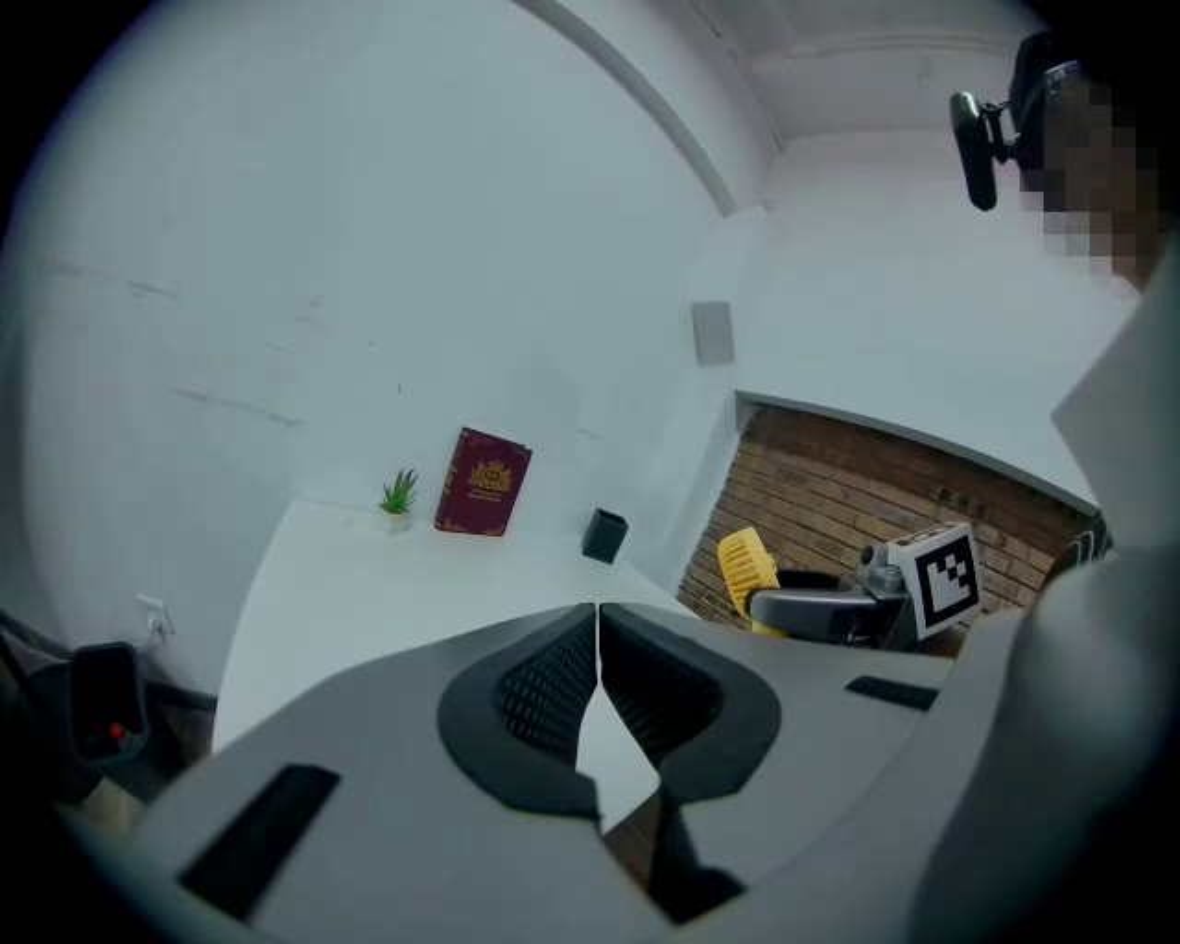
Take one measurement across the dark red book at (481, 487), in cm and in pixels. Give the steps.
Actual size ≈ 15.6 cm
Endpoints: (446, 476), (515, 498)
Size in the image = sqrt((515 - 446)^2 + (498 - 476)^2) = 72 px
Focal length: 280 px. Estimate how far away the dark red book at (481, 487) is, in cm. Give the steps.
Distance = focal length * actual size / size in the image = 280 * 15.6 / 72 = 60.7 cm
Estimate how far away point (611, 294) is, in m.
0.646
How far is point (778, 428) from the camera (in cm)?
89.4
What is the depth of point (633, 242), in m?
0.631
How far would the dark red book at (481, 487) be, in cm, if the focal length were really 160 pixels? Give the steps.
Distance = focal length * actual size / size in the image = 160 * 15.6 / 72 = 34.7 cm
